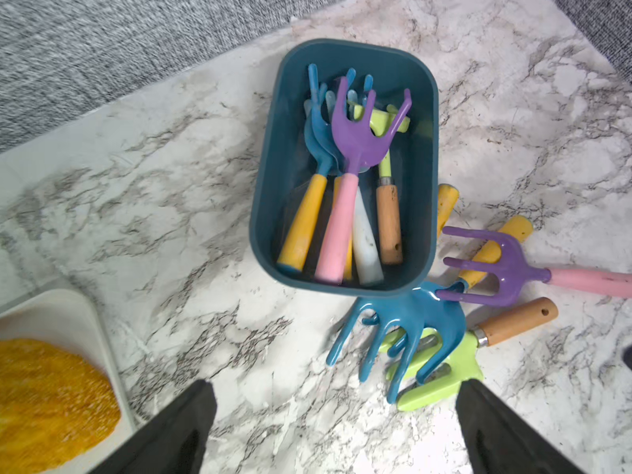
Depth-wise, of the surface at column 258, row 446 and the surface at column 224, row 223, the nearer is the surface at column 258, row 446.
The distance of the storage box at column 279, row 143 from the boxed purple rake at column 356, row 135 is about 3.0 inches.
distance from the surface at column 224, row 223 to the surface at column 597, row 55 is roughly 21.4 inches
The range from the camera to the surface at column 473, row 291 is 10.8 inches.
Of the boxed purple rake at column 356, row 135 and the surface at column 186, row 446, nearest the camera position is the surface at column 186, row 446.
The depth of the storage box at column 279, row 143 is 10.4 inches.
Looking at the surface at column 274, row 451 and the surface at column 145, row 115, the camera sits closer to the surface at column 274, row 451.
